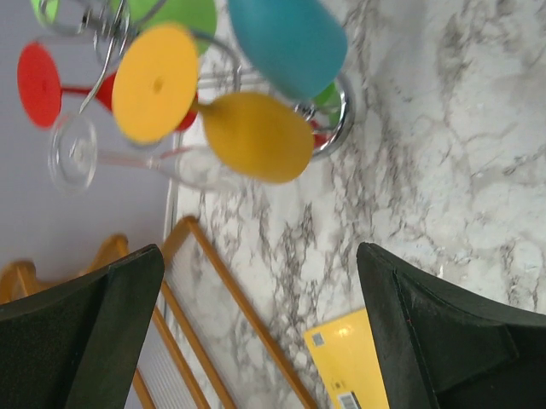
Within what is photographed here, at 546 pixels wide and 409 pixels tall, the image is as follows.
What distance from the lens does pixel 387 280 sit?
11.2 cm

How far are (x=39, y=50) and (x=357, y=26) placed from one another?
395mm

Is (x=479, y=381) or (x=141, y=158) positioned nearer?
(x=479, y=381)

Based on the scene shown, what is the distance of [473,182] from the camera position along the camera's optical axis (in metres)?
0.398

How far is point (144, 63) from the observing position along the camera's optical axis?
210 millimetres

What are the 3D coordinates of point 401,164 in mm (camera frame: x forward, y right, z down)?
(447, 168, -60)

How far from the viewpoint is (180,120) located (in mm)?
193

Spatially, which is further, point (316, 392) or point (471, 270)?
point (316, 392)

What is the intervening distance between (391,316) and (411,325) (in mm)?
16

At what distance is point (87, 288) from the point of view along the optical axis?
9.2cm

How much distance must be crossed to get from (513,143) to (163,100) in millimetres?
379

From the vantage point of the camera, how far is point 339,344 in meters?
0.491

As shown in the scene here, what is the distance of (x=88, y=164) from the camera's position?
26.3 cm

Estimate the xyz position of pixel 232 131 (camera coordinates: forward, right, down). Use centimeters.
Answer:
(26.3, -3.4, -6.1)

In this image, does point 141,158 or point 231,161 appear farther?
point 141,158

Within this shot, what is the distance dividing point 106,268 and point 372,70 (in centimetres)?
45.9

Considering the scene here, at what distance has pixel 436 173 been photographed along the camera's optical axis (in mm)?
422
